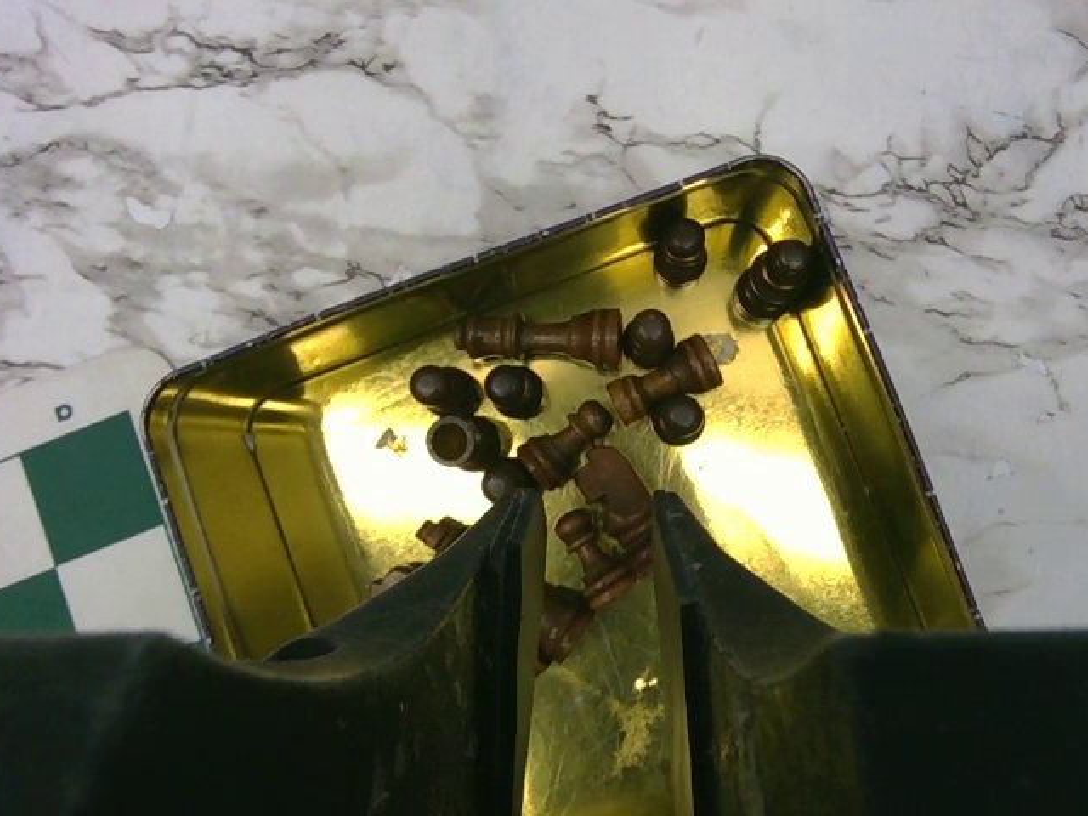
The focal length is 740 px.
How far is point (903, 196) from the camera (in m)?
0.228
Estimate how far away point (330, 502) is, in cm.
22.4
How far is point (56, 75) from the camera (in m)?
0.236
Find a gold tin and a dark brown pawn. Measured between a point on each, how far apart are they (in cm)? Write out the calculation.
Gold tin: at (303, 485), depth ≈ 22.3 cm
Dark brown pawn: at (650, 339), depth ≈ 20.1 cm
Gap in the image plane ≈ 11.2 cm
Depth gap = 22.3 − 20.1 = 2.2 cm
Total distance = √(gap in the image plane² + depth gap²) = √(11.2² + 2.2²) = 11.4 cm
